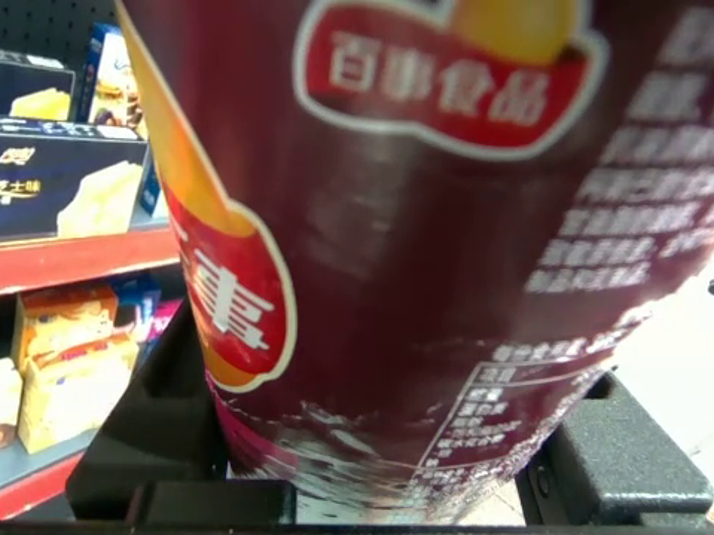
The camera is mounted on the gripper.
Question: depth of pixel x=515, y=410
Answer: 2.5 inches

Question: As seen in the photo, which lies farther from the camera: pixel x=284, y=387 or pixel x=107, y=185?
Answer: pixel x=107, y=185

Question: What depth would a depth sensor at the camera report for pixel x=88, y=376?
Answer: 24.9 inches

Question: Compare the depth of pixel x=42, y=179 and pixel x=281, y=418; which is closer to the camera?
Answer: pixel x=281, y=418

